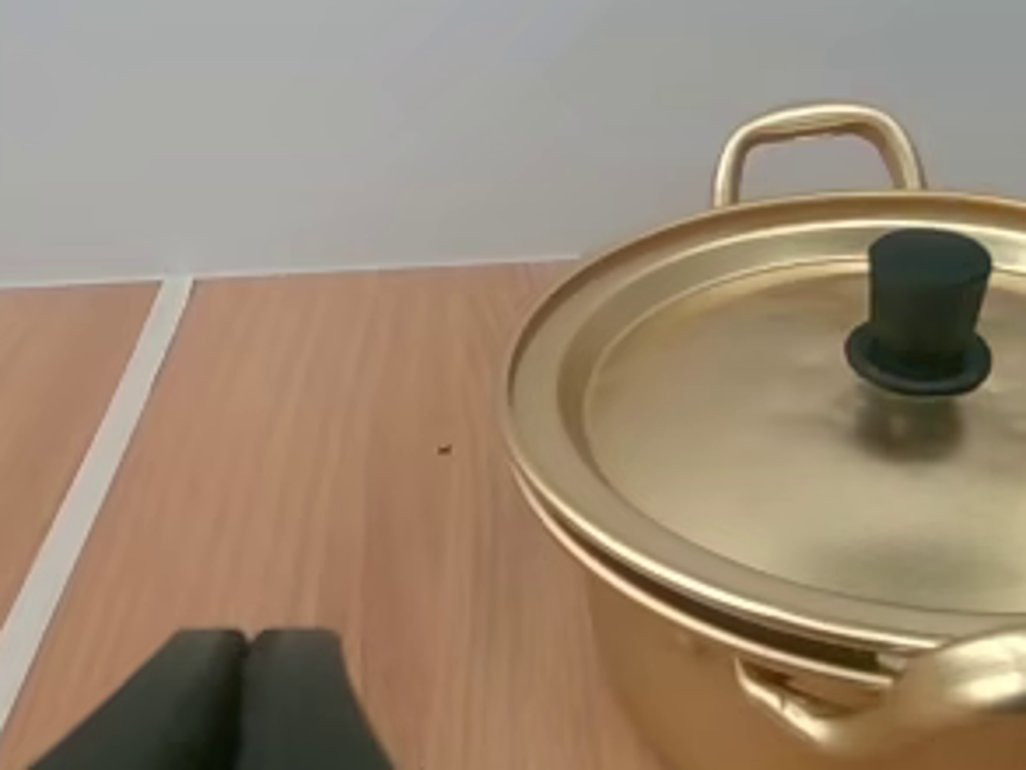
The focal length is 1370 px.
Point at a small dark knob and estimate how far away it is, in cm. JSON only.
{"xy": [922, 348], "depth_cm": 26.3}
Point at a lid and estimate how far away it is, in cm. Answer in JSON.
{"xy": [1024, 411], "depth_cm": 25.9}
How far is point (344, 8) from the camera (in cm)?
45.3
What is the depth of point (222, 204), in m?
0.494
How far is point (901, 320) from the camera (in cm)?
26.2
